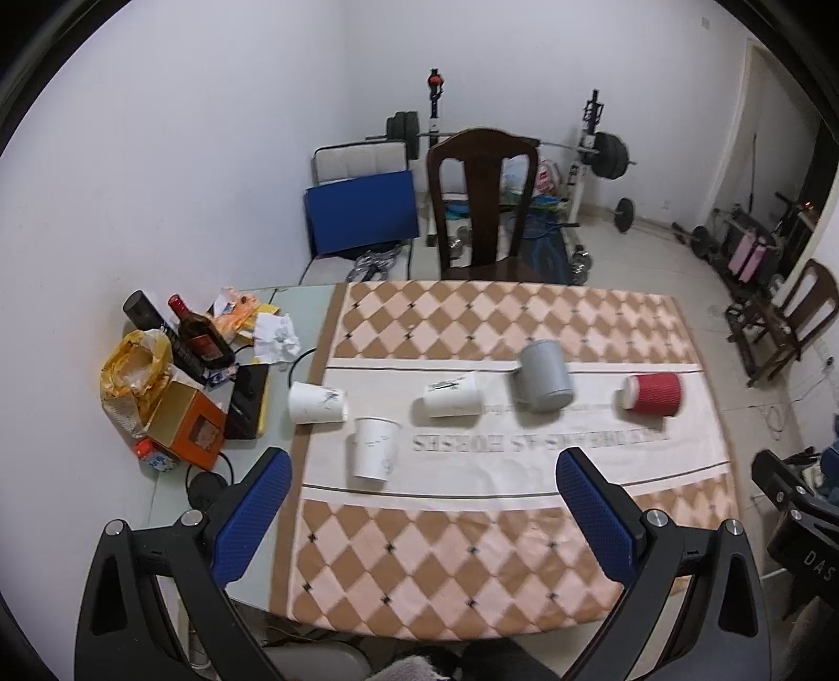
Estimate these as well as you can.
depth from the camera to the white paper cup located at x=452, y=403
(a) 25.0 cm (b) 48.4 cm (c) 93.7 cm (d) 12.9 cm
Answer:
b
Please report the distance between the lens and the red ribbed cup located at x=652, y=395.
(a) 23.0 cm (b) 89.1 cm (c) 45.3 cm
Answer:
c
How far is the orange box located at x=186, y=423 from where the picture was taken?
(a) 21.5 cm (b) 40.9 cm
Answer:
b
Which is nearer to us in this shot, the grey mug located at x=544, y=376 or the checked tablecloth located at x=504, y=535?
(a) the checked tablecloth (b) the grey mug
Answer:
a
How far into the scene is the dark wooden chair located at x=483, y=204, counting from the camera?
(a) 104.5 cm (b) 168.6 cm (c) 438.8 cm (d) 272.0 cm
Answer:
a
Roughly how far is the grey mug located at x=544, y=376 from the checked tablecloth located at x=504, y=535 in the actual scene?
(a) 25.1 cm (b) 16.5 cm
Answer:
a
